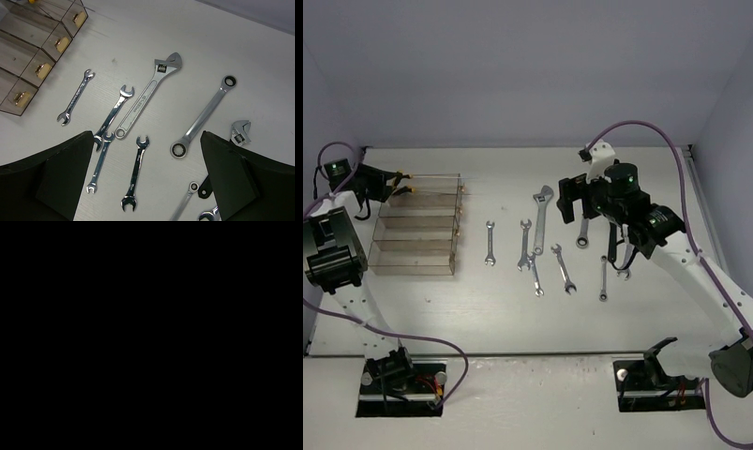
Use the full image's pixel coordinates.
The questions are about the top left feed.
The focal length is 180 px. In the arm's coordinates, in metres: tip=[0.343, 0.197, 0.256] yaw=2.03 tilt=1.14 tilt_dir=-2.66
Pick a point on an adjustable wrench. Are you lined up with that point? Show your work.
Adjustable wrench: pixel (147, 94)
Going straight down, the gripper lands at: (152, 152)
Gap right in the image ~ -0.010 m
Gap up in the image ~ 0.130 m
Image right, in the arm's axes = (cos(yaw), sin(yaw)) = (cos(2.03), sin(2.03)) = (-0.443, 0.896)
Image up, in the arm's axes = (-sin(yaw), cos(yaw)) = (-0.896, -0.443)
Move = gap right * image right + gap up * image up = -0.010 * (-0.443, 0.896) + 0.130 * (-0.896, -0.443) = (-0.112, -0.067) m
Target = tip + move = (0.343, 0.197) + (-0.112, -0.067) = (0.231, 0.130) m
Length of the move = sqrt((-0.112)**2 + (-0.067)**2) = 0.131 m
Lined up (within 0.02 m)? 0.131 >= 0.02, so no
